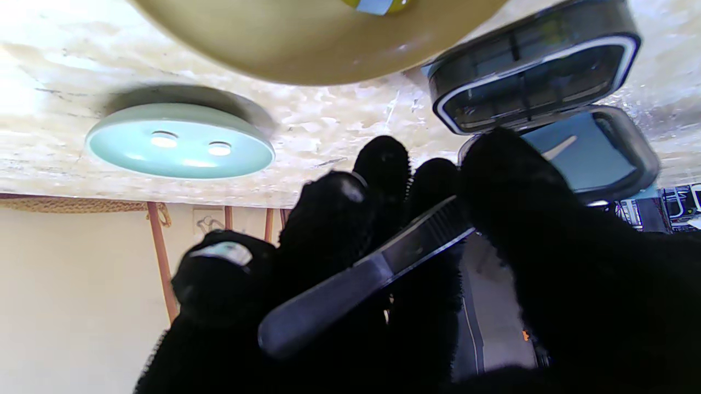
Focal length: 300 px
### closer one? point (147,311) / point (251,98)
point (251,98)

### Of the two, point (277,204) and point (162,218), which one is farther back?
point (277,204)

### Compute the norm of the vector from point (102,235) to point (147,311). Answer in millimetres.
107 millimeters

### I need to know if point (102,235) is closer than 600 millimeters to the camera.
yep

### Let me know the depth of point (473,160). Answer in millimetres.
78 millimeters

